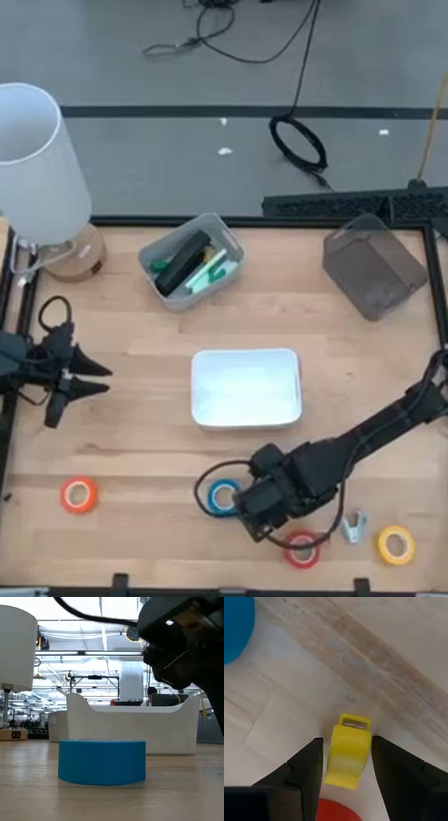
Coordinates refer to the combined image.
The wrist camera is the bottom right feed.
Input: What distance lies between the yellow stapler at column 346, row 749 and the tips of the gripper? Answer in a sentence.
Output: The separation between the fingertips and the yellow stapler at column 346, row 749 measures 15 mm.
